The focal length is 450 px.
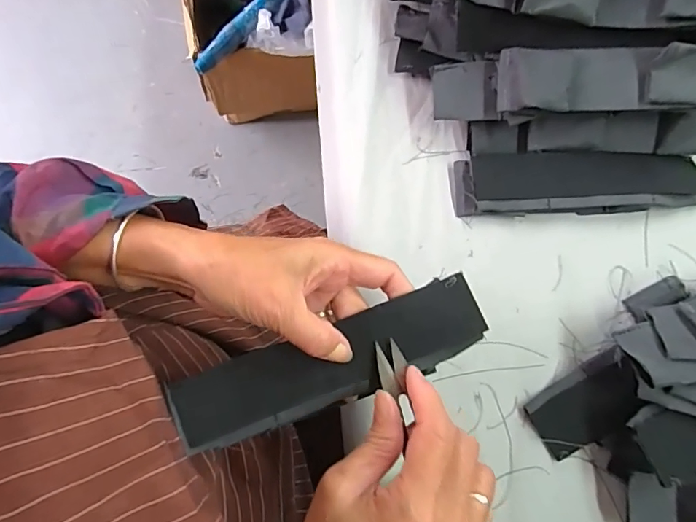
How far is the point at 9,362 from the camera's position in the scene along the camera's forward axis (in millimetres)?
165

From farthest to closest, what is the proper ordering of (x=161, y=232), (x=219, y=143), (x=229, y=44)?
(x=219, y=143), (x=229, y=44), (x=161, y=232)

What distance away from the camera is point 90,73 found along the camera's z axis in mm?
1156

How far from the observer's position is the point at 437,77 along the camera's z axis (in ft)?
1.20

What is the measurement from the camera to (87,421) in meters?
0.19

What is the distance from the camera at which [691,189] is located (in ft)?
1.23

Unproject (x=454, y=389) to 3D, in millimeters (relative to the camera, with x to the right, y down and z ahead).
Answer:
(79, 96, 345)

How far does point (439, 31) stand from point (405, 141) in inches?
3.50

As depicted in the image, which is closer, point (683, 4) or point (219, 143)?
point (683, 4)

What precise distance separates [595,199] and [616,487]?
0.21 m

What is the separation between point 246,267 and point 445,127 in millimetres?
229

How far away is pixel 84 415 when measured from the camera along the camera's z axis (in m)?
0.19

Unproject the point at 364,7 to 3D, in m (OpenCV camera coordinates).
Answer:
(0.014, -0.226, 0.407)

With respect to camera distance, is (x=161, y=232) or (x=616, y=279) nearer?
(x=161, y=232)

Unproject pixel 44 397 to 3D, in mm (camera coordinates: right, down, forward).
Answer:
(-121, 54, 175)

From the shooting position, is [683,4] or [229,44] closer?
[683,4]

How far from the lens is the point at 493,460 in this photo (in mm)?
337

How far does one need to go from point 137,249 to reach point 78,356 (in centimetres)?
8.1

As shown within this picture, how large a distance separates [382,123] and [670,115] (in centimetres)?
21.4

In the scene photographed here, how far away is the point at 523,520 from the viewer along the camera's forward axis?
0.33 metres

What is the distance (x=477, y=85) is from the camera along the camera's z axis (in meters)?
0.36

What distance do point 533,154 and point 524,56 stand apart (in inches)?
2.88

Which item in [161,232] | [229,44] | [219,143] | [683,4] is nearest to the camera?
[161,232]
